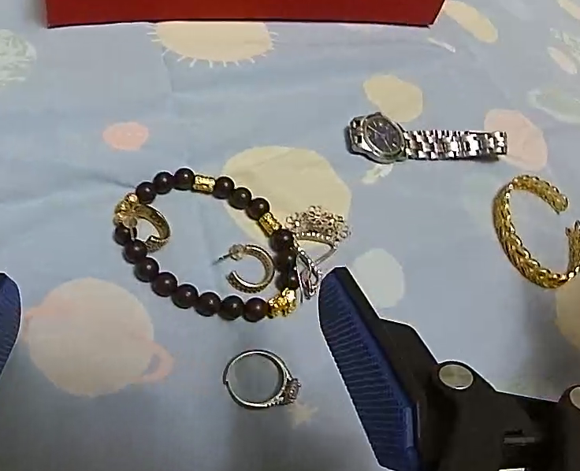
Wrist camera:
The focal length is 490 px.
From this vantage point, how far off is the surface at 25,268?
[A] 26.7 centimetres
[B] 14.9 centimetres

[B]

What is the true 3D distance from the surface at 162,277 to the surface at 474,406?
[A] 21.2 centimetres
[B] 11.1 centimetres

[B]

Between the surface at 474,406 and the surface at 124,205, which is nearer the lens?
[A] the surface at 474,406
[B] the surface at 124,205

[A]

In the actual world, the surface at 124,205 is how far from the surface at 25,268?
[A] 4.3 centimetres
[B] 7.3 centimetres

[A]

